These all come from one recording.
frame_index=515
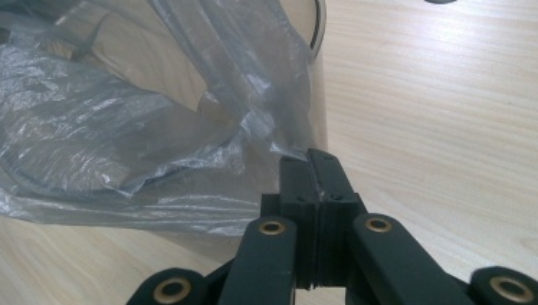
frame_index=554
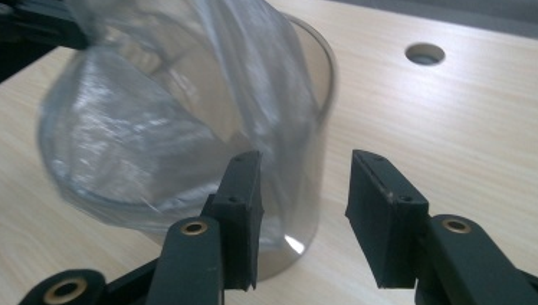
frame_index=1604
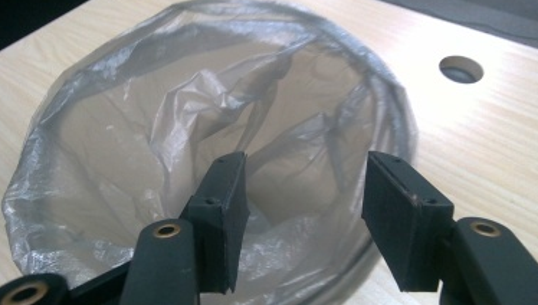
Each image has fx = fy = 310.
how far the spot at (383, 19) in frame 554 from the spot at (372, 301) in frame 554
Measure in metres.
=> 0.406 metres
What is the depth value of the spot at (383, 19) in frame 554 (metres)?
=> 0.473 metres
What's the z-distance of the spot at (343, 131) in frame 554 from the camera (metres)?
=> 0.349 metres
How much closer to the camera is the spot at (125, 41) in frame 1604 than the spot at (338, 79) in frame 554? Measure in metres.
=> 0.241 metres
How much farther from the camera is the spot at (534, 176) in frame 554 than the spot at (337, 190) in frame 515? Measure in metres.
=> 0.202 metres
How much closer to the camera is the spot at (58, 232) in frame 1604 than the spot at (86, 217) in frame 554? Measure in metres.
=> 0.196 metres
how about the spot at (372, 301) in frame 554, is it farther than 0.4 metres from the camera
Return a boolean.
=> False
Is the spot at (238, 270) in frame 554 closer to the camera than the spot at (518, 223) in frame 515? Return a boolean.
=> True
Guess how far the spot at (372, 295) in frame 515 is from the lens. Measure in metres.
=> 0.065 metres
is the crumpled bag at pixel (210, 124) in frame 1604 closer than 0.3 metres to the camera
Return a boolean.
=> True
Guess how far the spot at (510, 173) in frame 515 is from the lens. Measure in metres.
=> 0.231 metres
